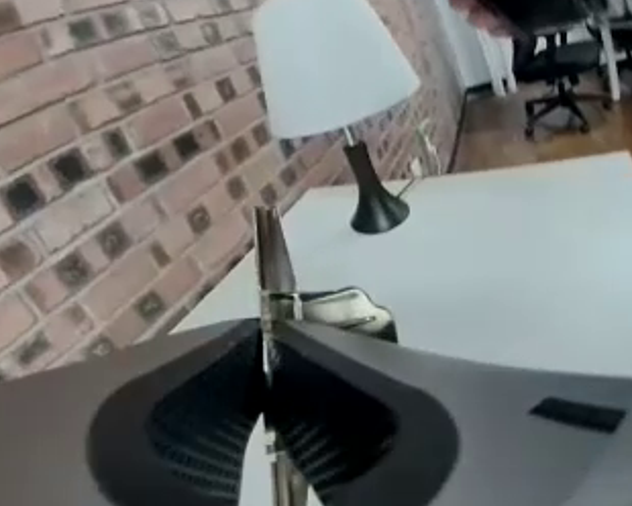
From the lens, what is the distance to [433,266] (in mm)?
369

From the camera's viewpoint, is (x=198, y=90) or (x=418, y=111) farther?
(x=418, y=111)

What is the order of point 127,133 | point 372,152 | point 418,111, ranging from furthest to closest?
point 418,111
point 372,152
point 127,133

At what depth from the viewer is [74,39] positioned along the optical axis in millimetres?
269

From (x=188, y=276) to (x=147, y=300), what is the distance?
3.10 inches

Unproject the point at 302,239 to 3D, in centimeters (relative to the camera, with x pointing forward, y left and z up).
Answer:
(53.2, 2.2, 2.2)

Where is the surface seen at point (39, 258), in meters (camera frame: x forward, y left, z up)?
(0.294, 0.337, -0.028)

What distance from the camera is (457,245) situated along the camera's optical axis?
376mm

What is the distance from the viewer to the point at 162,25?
375mm

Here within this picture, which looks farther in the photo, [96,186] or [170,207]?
[170,207]

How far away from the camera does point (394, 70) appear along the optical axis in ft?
0.99

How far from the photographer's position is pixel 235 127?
20.85 inches

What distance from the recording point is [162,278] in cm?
44.2

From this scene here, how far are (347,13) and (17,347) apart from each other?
0.57m

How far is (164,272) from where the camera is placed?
1.458 feet

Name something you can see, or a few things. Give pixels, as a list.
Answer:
- clip (270, 274)

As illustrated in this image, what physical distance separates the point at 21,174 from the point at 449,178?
2.047 feet

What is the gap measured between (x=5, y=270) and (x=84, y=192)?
14.5 cm
